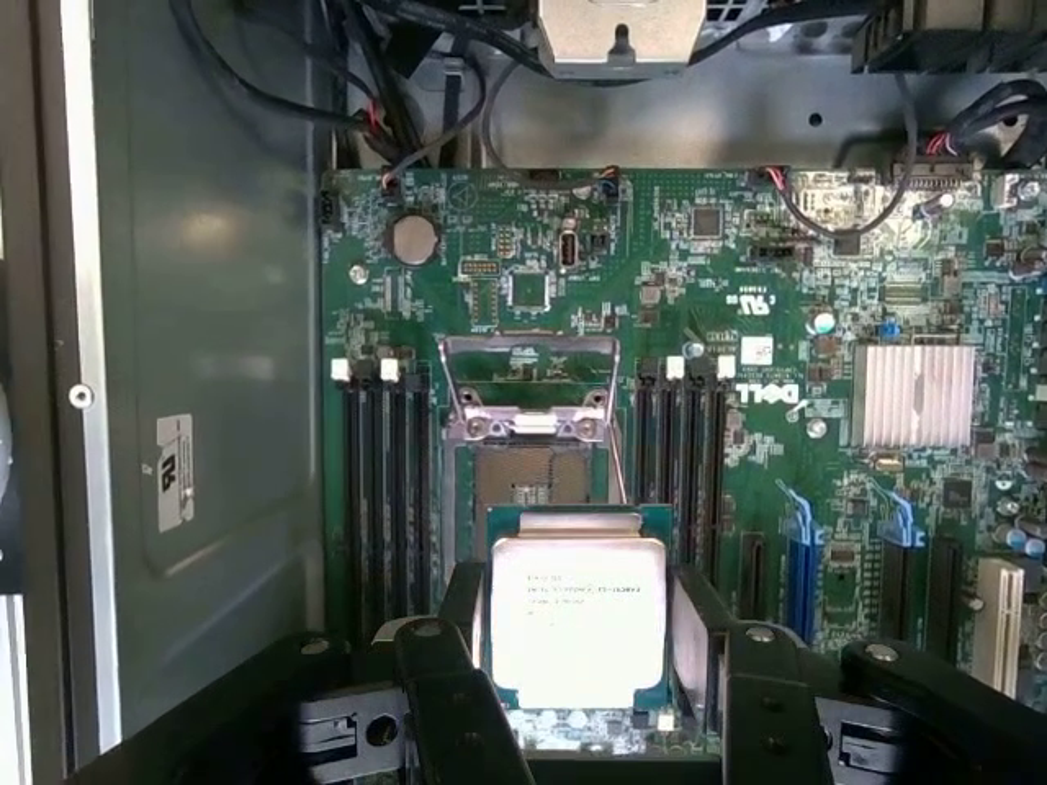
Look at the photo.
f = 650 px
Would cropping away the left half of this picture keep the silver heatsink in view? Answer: Yes
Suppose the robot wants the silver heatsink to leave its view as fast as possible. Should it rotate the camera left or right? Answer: Left
